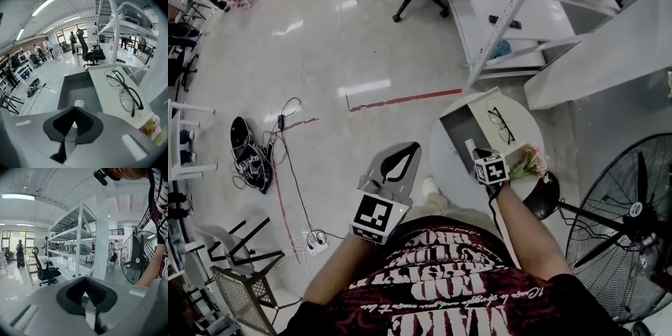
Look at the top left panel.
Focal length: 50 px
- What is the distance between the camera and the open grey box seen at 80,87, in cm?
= 24.5
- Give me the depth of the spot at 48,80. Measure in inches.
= 55.9
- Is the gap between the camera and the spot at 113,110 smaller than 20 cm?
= Yes
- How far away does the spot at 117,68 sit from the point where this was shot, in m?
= 0.212
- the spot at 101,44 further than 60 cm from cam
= Yes
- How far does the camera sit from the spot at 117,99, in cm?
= 12.1
